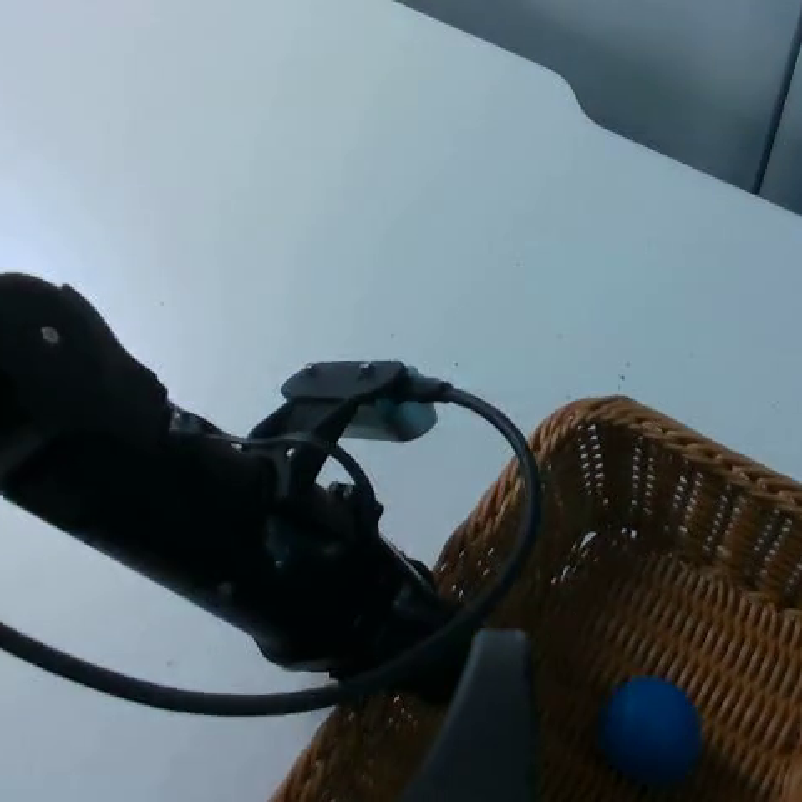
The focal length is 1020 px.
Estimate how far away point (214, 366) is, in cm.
61.6
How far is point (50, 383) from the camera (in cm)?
30.8
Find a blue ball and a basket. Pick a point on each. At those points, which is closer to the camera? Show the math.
Blue ball: pixel (650, 725), depth ≈ 44.1 cm
Basket: pixel (689, 567), depth ≈ 52.4 cm
Compare the depths: 44.1 < 52.4
Answer: blue ball
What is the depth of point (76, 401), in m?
0.32
